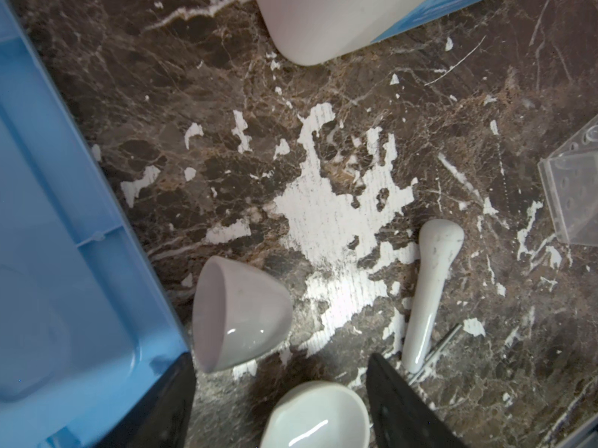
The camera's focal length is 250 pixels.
Guess how far the small white cup located at (240, 314) is from the lens. Give it in meters. roughly 0.100 m
Determine whether the spot at (255, 45) or the spot at (344, 193) is closer to the camera. the spot at (255, 45)
How far does the spot at (429, 183) lie from the point of view of this shot in meters? roughly 0.183 m
